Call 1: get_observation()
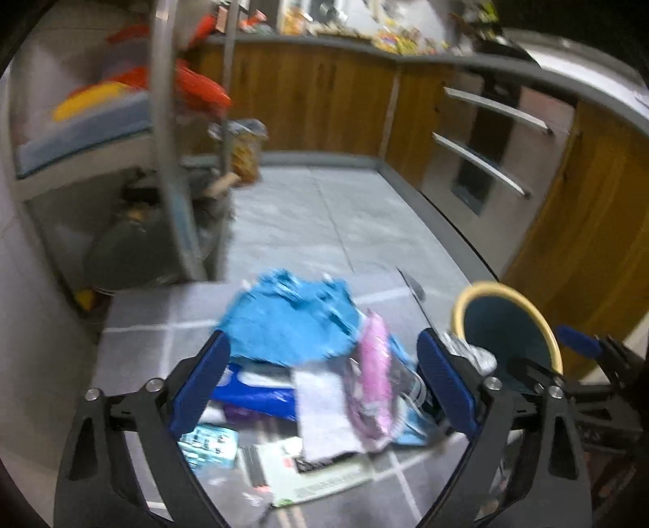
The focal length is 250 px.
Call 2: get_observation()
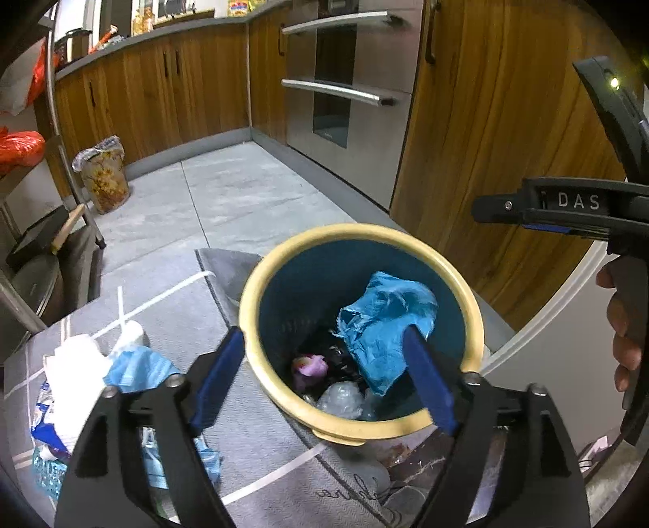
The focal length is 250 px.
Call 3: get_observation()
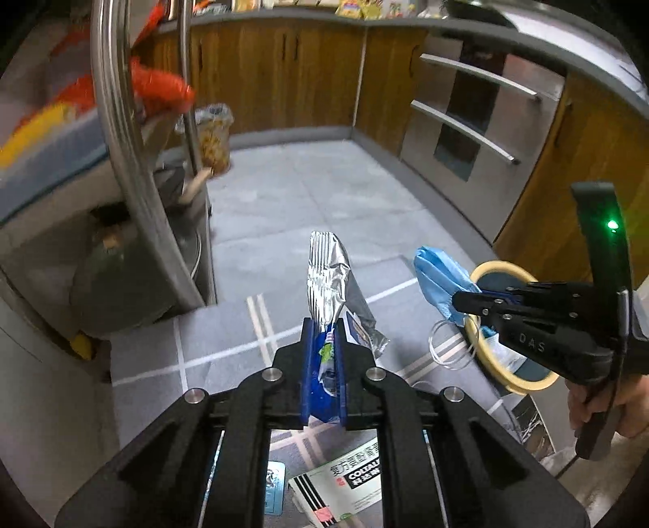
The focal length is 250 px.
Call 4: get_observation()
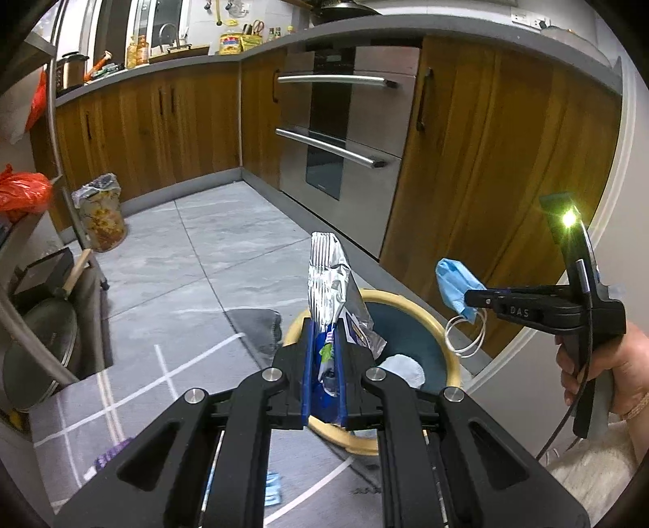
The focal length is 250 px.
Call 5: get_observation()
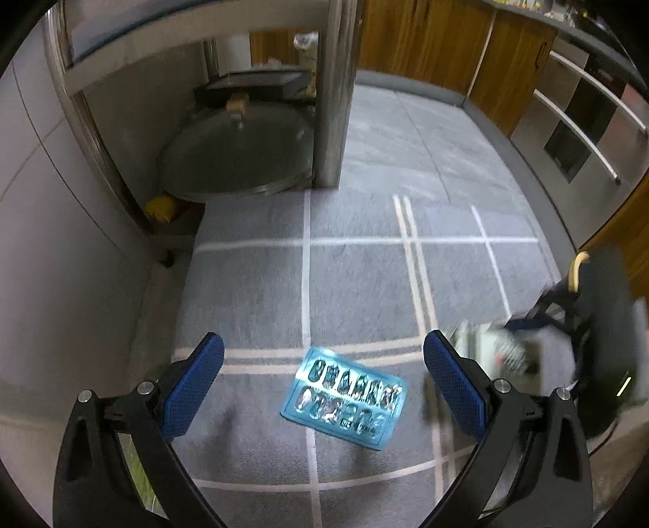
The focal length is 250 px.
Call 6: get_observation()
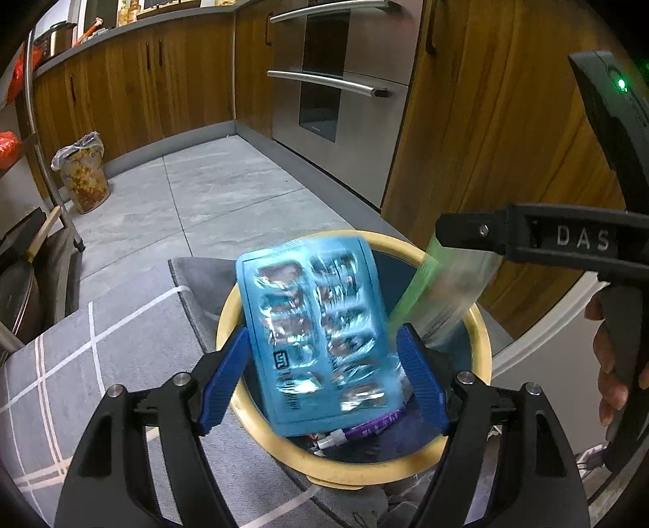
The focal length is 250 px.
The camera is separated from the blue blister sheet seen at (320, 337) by 111 mm.
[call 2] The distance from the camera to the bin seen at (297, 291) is 325 mm.
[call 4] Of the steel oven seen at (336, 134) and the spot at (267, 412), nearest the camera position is the spot at (267, 412).
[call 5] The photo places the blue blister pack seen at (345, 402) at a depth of 183 mm.
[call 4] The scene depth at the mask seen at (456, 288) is 257 mm.
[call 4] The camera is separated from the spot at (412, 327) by 399 mm.
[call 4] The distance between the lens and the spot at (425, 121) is 436 mm.
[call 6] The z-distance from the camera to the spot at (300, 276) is 121 mm.
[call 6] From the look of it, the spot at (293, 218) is 726 mm from the camera.
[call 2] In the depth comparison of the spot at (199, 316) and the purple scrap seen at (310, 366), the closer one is the spot at (199, 316).
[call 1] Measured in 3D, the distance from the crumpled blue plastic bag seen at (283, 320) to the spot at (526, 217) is 711 mm.
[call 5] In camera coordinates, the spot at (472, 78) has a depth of 892 mm.
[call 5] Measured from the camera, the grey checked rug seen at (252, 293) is 234 mm away.
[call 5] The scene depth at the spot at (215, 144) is 360 mm.
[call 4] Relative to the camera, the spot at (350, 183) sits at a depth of 700 mm.
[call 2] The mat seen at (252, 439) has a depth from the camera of 171 mm.
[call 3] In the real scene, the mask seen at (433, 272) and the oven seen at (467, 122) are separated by 726 mm, point to point.
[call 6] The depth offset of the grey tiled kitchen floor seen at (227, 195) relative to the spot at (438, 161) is 396 mm.
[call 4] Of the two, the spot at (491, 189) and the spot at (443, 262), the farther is the spot at (491, 189).
